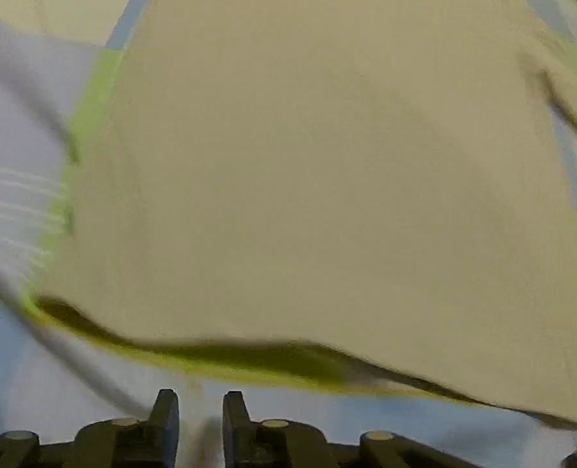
Input: Depth estimate for the spot at pixel (38, 303), please.
Output: I'd say 17.2 centimeters.
Input: The spot at pixel (499, 369) — depth?
Output: 26.2 centimeters from the camera.
Input: Could you work out the distance between the spot at pixel (79, 418) and the spot at pixel (208, 312)?
Output: I'd say 6.9 centimeters.
Input: Depth difference? the spot at pixel (557, 166) vs. the spot at pixel (208, 312).
Output: 19.4 centimeters behind.
Input: is the spot at pixel (79, 418) further away than 20 centimeters from cam
(Y/N)
Output: N
Input: distance from camera to the spot at pixel (516, 314)?
Output: Close to 28.9 centimeters.
